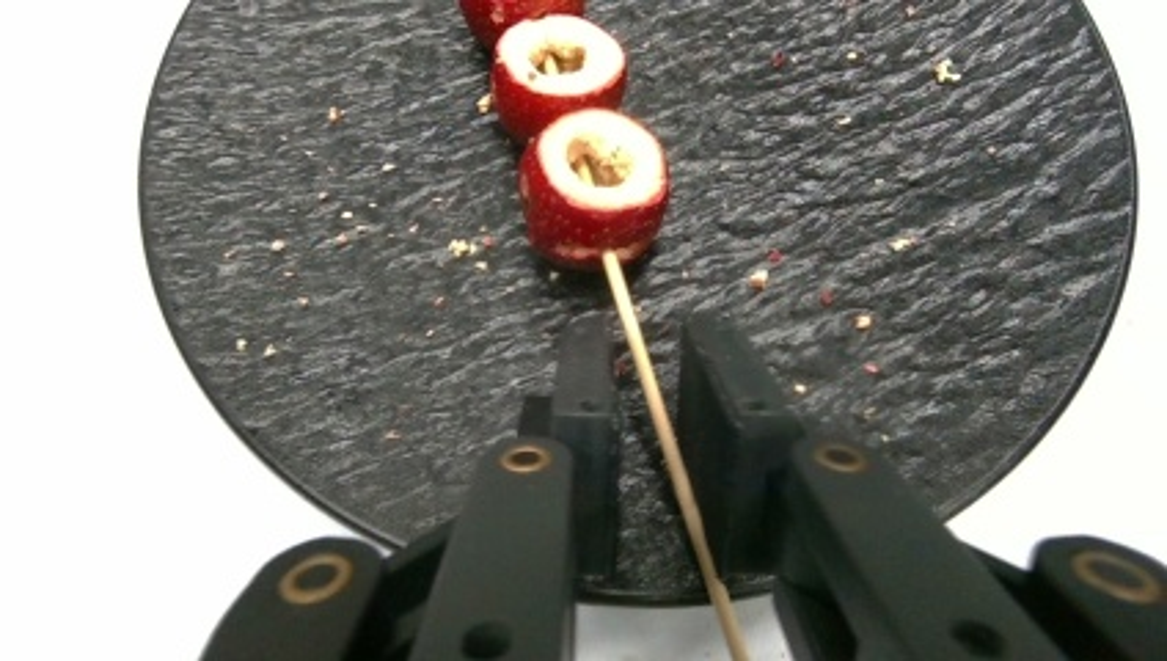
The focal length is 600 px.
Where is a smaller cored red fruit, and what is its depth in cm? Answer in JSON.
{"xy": [593, 166], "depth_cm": 11.7}
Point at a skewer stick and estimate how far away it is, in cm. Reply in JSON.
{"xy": [675, 464], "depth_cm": 8.7}
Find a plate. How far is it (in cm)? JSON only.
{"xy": [917, 185], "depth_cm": 13.1}
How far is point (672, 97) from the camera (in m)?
0.143
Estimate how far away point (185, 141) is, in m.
0.125
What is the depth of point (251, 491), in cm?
12.3
